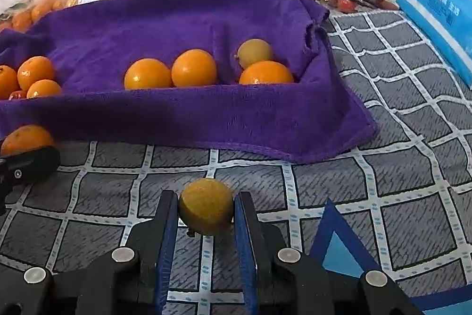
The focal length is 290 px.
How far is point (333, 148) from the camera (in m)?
0.153
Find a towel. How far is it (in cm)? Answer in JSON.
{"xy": [314, 118], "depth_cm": 15.1}
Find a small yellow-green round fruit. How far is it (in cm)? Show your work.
Location: (206, 204)
Endpoints: (206, 178), (206, 234)
Apparent span = 234 - 178 = 56 px
Real span: about 2.3 cm
Distance from the camera = focal length * real span / apparent span = 290 * 2.3 / 56 = 11.9 cm
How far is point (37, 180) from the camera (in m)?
0.176
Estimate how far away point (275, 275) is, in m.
0.071
